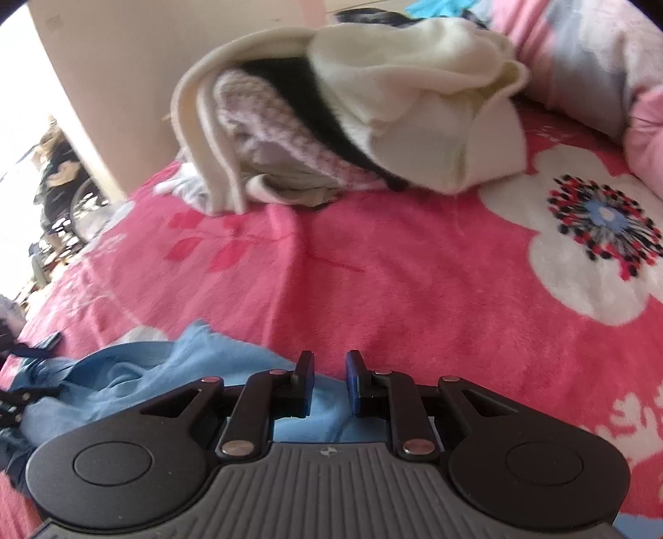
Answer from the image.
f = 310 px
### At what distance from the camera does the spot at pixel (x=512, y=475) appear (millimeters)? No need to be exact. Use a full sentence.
The scene depth at the spot at pixel (x=512, y=475) is 42 millimetres.

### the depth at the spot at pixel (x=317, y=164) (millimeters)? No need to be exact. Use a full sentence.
The distance from the camera to the spot at pixel (x=317, y=164) comes out to 250 millimetres.

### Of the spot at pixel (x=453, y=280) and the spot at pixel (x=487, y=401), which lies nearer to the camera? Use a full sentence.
Of the two, the spot at pixel (x=453, y=280) and the spot at pixel (x=487, y=401), the one nearest the camera is the spot at pixel (x=487, y=401).

